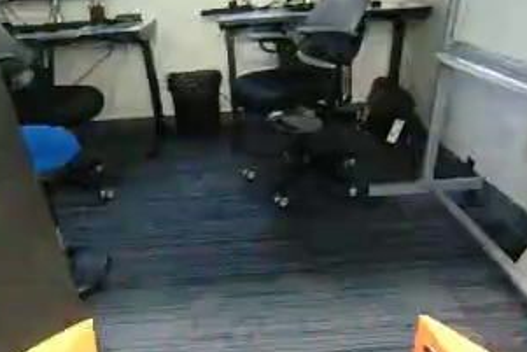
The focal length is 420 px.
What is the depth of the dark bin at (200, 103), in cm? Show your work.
Actual span ≈ 29.7 cm
Edge pixels: (174, 103), (217, 103)
Apparent span = 217 - 174 = 43 px
Depth = focal length × actual span / apparent span = 420 × 29.7 / 43 = 290.1 cm
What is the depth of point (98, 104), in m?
2.063
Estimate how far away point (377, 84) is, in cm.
294.3
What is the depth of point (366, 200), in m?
1.996
